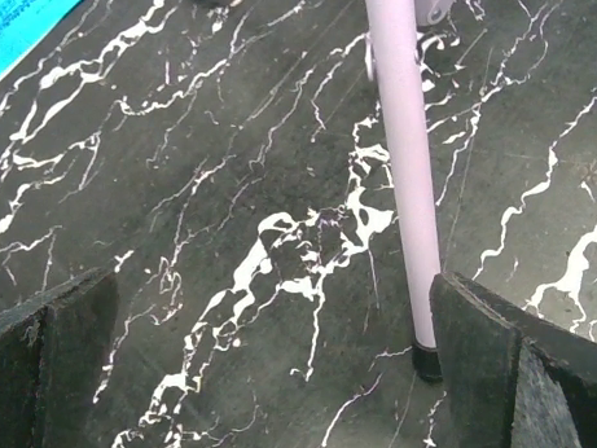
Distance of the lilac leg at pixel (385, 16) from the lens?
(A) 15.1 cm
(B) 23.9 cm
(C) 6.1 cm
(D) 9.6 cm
(A)
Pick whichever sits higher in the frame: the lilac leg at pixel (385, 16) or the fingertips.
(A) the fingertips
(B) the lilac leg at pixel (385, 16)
(B)
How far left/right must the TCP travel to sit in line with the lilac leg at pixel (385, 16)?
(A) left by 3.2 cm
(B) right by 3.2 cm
(B)
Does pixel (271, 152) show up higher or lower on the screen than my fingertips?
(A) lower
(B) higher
(B)
